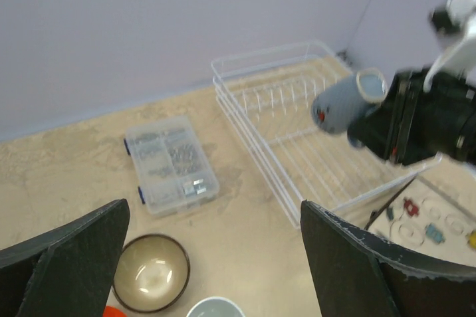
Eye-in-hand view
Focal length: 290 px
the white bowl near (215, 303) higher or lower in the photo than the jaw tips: lower
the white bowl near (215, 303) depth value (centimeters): 36.3
